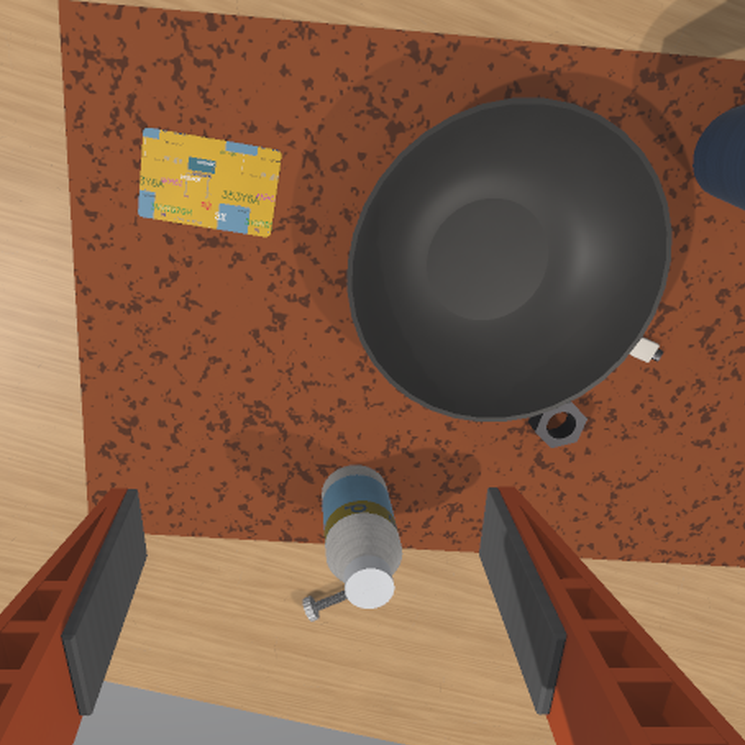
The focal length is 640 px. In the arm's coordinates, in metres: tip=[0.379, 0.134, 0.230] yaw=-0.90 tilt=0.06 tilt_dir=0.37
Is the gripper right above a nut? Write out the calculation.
Nut: pixel (562, 432)
Where the gripper would land: (301, 246)
Error right in the image ≈ 0.188 m
Error up in the image ≈ -0.133 m
Image right, in the arm's axes = (cos(yaw), sin(yaw)) = (cos(-0.90), sin(-0.90)) = (0.622, -0.783)
Image up, in the arm's axes = (-sin(yaw), cos(yaw)) = (0.783, 0.622)
Move = error right × image right + error up × image up = 0.188 × (0.622, -0.783) + (-0.133) × (0.783, 0.622) = (0.013, -0.230) m
Target = tip + move = (0.379, 0.134) + (0.013, -0.230) = (0.392, -0.096) m
Distance to move = √(0.013² + (-0.230)²) = 0.230 m
Lined up (within 0.02 m)? 0.230 ≥ 0.02, so no
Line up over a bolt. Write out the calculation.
Bolt: pixel (320, 604)
Where the gripper would land: (301, 246)
Error right in the image ≈ 0.014 m
Error up in the image ≈ -0.283 m
Image right, in the arm's axes = (cos(yaw), sin(yaw)) = (cos(-0.90), sin(-0.90)) = (0.622, -0.783)
Image up, in the arm's axes = (-sin(yaw), cos(yaw)) = (0.783, 0.622)
Move = error right × image right + error up × image up = 0.014 × (0.622, -0.783) + (-0.283) × (0.783, 0.622) = (-0.213, -0.187) m
Target = tip + move = (0.379, 0.134) + (-0.213, -0.187) = (0.166, -0.053) m
Distance to move = √((-0.213)² + (-0.187)²) = 0.283 m
Lined up before the move (within 0.02 m)? 0.283 ≥ 0.02, so no
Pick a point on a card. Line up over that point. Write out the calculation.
Card: pixel (207, 182)
Where the gripper would land: (301, 246)
Error right in the image ≈ -0.059 m
Error up in the image ≈ 0.040 m
Image right, in the arm's axes = (cos(yaw), sin(yaw)) = (cos(-0.90), sin(-0.90)) = (0.622, -0.783)
Image up, in the arm's axes = (-sin(yaw), cos(yaw)) = (0.783, 0.622)
Move = error right × image right + error up × image up = -0.059 × (0.622, -0.783) + 0.040 × (0.783, 0.622) = (-0.005, 0.071) m
Target = tip + move = (0.379, 0.134) + (-0.005, 0.071) = (0.374, 0.205) m
Distance to move = √((-0.005)² + 0.071²) = 0.071 m
Lined up before the move (within 0.02 m)? 0.071 ≥ 0.02, so no
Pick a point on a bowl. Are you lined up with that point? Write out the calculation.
Bowl: pixel (509, 260)
Where the gripper would land: (301, 246)
Error right in the image ≈ 0.138 m
Error up in the image ≈ -0.008 m
Image right, in the arm's axes = (cos(yaw), sin(yaw)) = (cos(-0.90), sin(-0.90)) = (0.622, -0.783)
Image up, in the arm's axes = (-sin(yaw), cos(yaw)) = (0.783, 0.622)
Move = error right × image right + error up × image up = 0.138 × (0.622, -0.783) + (-0.008) × (0.783, 0.622) = (0.080, -0.113) m
Target = tip + move = (0.379, 0.134) + (0.080, -0.113) = (0.459, 0.021) m
Distance to move = √(0.080² + (-0.113)²) = 0.138 m
Lined up (within 0.02 m)? 0.138 ≥ 0.02, so no
